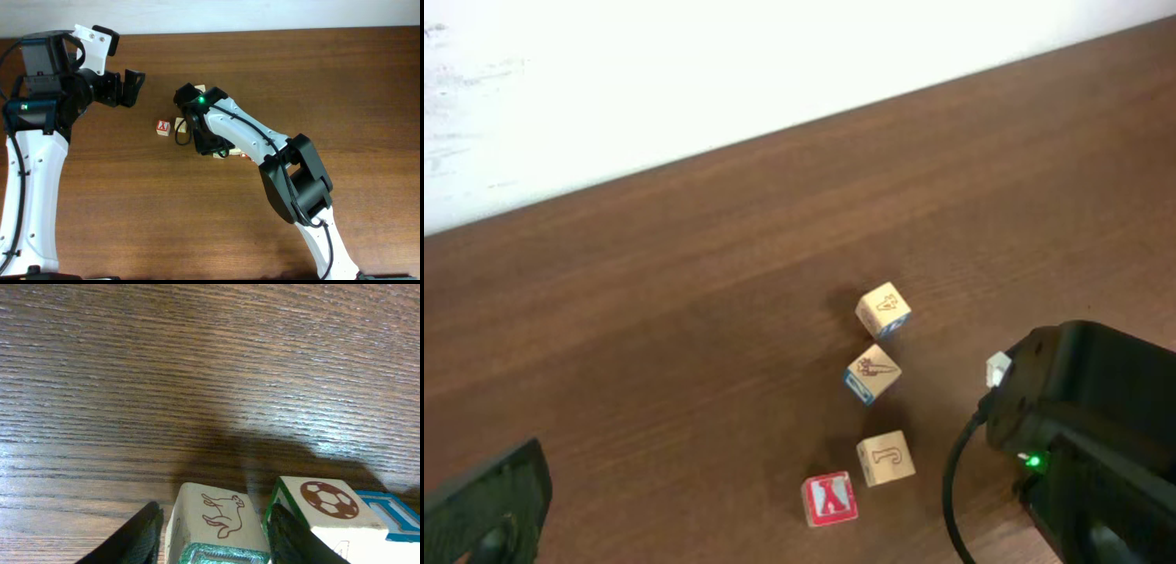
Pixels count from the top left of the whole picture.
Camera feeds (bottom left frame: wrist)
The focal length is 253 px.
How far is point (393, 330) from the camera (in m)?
0.088
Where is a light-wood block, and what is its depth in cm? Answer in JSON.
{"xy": [218, 515], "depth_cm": 8.8}
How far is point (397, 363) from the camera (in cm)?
9.4
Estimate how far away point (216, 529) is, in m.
0.081
